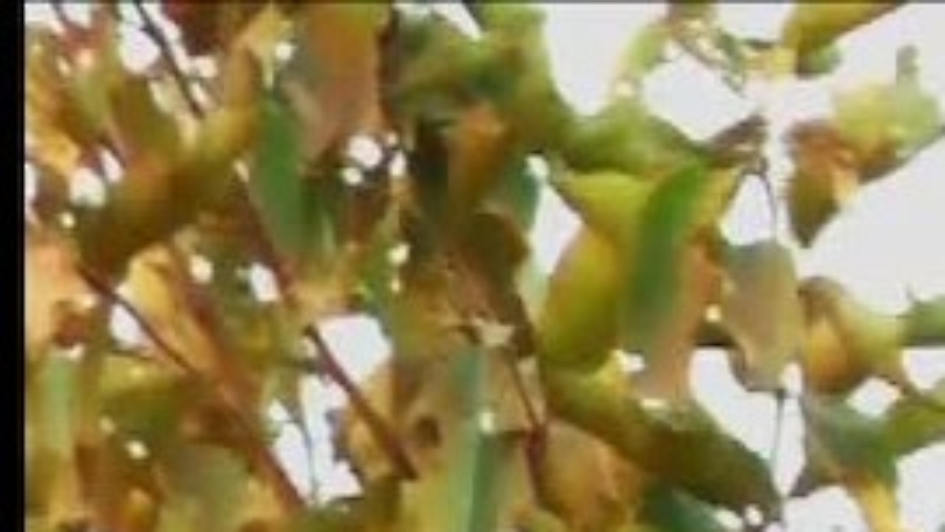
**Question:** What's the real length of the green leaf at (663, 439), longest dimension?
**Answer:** 8 centimeters

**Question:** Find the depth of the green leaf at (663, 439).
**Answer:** 203 centimeters

